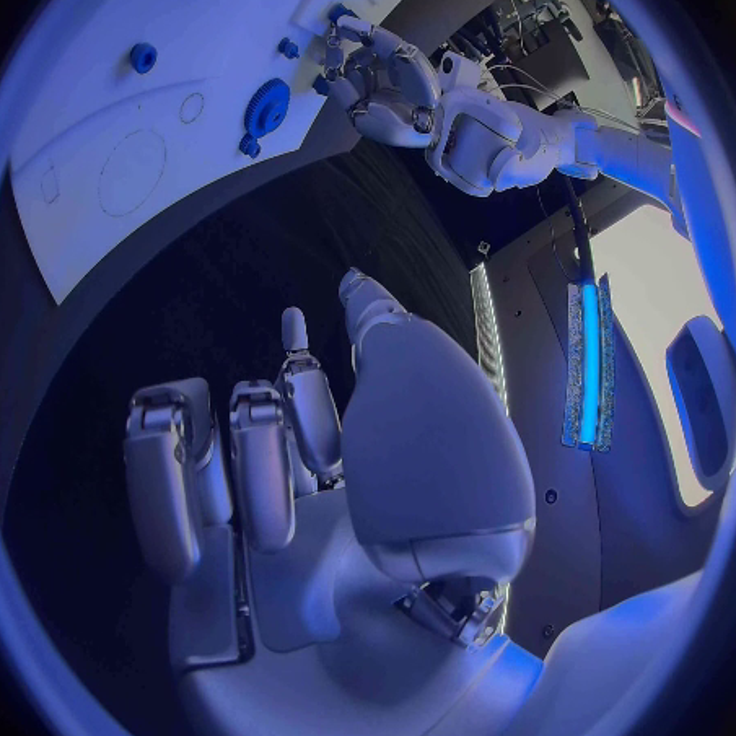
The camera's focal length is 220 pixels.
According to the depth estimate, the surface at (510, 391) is 5.0 feet from the camera.
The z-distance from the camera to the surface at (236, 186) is 0.8 feet.
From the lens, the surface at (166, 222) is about 0.5 feet away.
